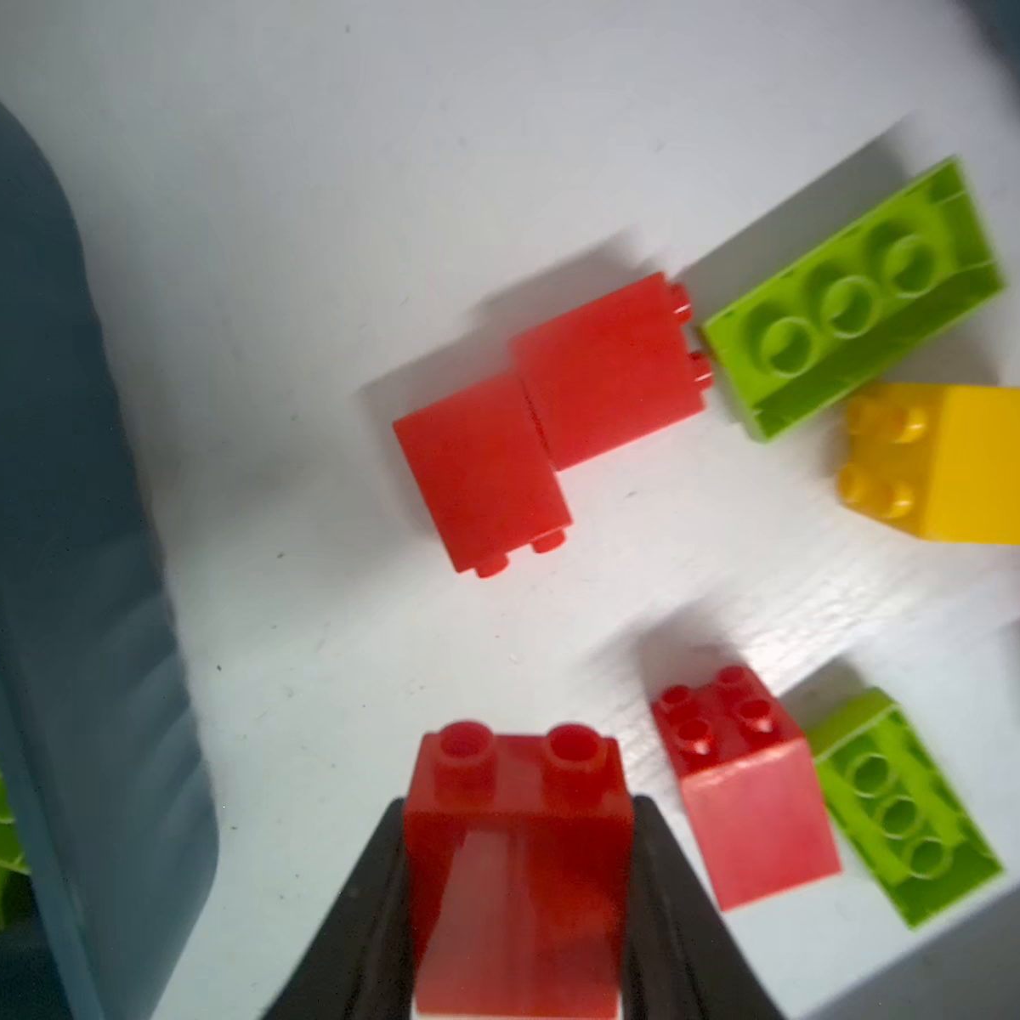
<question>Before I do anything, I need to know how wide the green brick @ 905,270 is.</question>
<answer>roughly 0.031 m</answer>
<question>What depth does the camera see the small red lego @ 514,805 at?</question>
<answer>It's roughly 0.078 m from the lens.</answer>
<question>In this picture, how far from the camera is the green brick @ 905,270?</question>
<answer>About 0.135 m from the camera.</answer>
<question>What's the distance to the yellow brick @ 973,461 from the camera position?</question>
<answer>The depth is 0.121 m.</answer>
